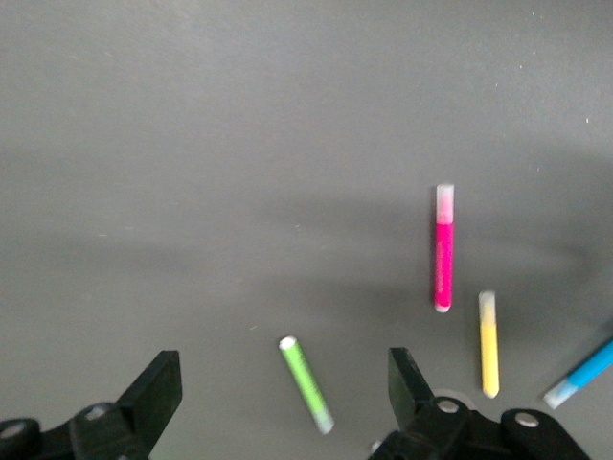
Q1. Now determine: pixel (79, 293) or pixel (127, 102), which is farther from the camera?
A1. Pixel (79, 293).

Q2. between pixel (220, 278) and pixel (352, 50) which is further from camera
A2. Pixel (220, 278).

Q3. How much farther than pixel (551, 76) is pixel (533, 307) from the camera?
A3. About 7.6 cm.

Q4. distance pixel (551, 76) and pixel (533, 307)
A4. About 23.3 cm.

Q5. Please tell me the depth of pixel (80, 218) as seen from the camera.
A5. About 35.1 cm.

